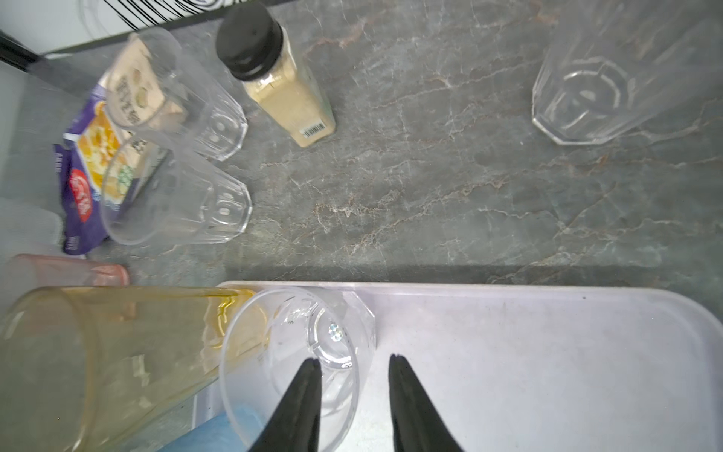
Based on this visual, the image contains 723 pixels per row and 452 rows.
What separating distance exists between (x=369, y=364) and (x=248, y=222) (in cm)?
17.4

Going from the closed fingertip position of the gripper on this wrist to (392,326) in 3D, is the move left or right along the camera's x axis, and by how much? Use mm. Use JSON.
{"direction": "right", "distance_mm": 33}

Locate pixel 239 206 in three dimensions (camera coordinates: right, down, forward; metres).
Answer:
(-0.112, -0.016, 0.250)

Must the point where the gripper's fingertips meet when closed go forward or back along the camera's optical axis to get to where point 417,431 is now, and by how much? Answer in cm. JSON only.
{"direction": "back", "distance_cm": 3.4}

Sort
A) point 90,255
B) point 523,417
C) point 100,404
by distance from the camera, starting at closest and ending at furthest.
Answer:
point 100,404, point 523,417, point 90,255

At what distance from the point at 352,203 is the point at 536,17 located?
0.684ft

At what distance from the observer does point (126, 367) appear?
0.12 m

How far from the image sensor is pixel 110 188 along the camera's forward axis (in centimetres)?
28.6

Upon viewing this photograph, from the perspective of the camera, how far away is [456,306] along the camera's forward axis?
0.19m

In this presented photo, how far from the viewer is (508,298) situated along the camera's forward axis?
184 millimetres

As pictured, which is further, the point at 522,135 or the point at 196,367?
the point at 522,135

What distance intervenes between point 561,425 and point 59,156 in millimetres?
618

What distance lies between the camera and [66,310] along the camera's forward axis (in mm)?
114

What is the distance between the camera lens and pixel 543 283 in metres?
0.18

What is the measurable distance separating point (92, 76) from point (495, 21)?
54.5 centimetres

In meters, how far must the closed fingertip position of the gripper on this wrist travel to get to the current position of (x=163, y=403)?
0.12

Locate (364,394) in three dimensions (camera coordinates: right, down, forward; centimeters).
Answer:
(0.9, 13.0, 20.6)

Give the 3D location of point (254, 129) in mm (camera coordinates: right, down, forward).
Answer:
(-109, -98, 281)

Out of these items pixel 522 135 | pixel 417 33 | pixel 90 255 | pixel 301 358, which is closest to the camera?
pixel 301 358

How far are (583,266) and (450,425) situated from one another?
0.14 m

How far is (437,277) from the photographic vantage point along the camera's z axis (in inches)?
8.03

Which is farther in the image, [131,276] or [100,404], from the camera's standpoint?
[131,276]

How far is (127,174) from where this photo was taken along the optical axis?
292 mm

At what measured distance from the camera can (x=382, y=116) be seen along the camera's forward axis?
0.775 feet

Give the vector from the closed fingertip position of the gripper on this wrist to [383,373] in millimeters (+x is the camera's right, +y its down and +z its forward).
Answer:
(26, 62, 109)

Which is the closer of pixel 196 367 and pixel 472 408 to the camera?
pixel 196 367

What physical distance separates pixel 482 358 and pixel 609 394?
0.07 m
